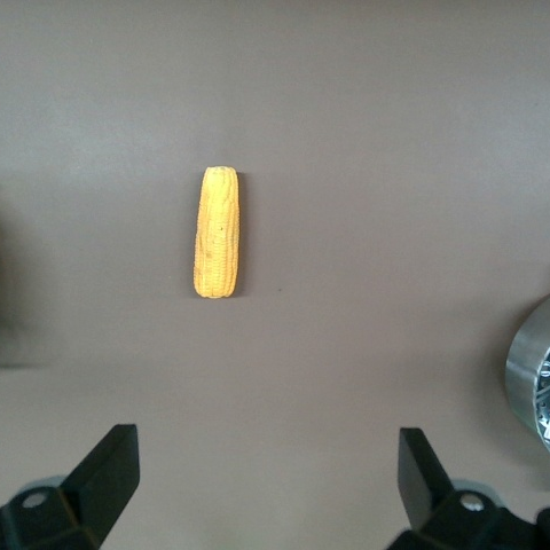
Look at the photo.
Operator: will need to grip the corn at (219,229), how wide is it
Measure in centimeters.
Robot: approximately 4.7 centimeters
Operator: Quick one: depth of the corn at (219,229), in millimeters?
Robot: approximately 509 millimeters
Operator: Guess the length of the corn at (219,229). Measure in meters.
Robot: approximately 0.152 meters
